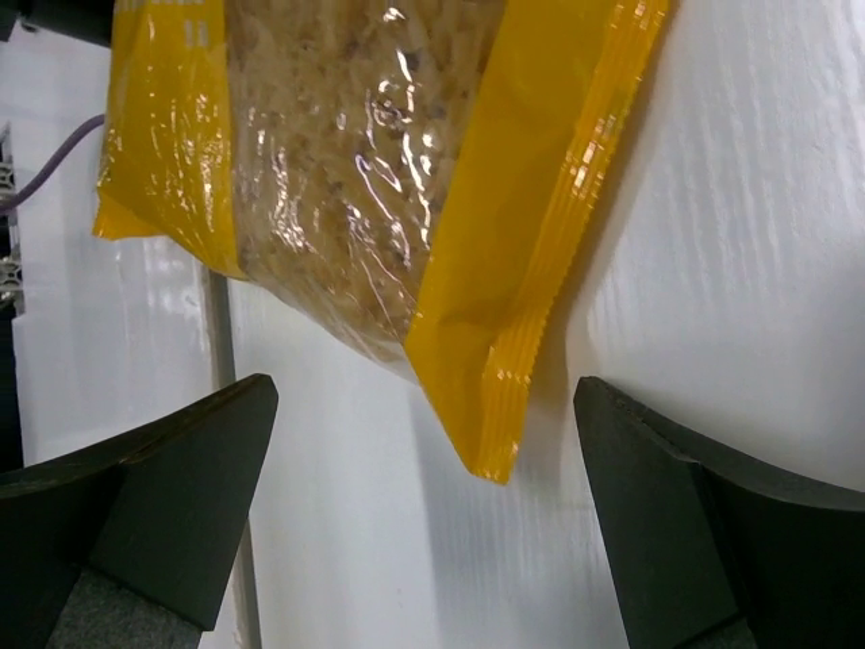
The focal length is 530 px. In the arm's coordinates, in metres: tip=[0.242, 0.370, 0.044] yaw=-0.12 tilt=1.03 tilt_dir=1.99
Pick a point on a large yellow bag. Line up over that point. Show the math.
Large yellow bag: at (392, 162)
Spot straight below the gripper: (423, 388)
Gap right in the image ~ -0.006 m
Gap up in the image ~ 0.063 m
Image right, in the arm's axes = (cos(yaw), sin(yaw)) = (cos(-0.12), sin(-0.12)) = (0.993, -0.120)
Image up, in the arm's axes = (-sin(yaw), cos(yaw)) = (0.120, 0.993)
Move = gap right * image right + gap up * image up = -0.006 * (0.993, -0.120) + 0.063 * (0.120, 0.993) = (0.002, 0.063) m
Target = tip + move = (0.242, 0.370) + (0.002, 0.063) = (0.244, 0.433) m
Length of the move = sqrt(0.002**2 + 0.063**2) = 0.063 m
Lined up already (within 0.02 m)? 0.063 >= 0.02, so no
